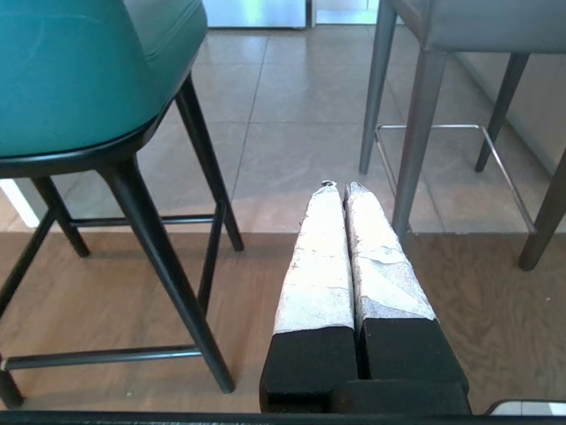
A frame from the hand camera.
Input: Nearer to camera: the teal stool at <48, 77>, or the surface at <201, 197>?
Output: the teal stool at <48, 77>
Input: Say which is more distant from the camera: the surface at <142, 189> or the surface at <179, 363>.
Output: the surface at <179, 363>
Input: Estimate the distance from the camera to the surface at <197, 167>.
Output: approx. 130.4cm
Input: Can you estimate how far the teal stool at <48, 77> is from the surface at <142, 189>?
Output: approx. 17.4cm
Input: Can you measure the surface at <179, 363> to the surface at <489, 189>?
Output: approx. 102.4cm
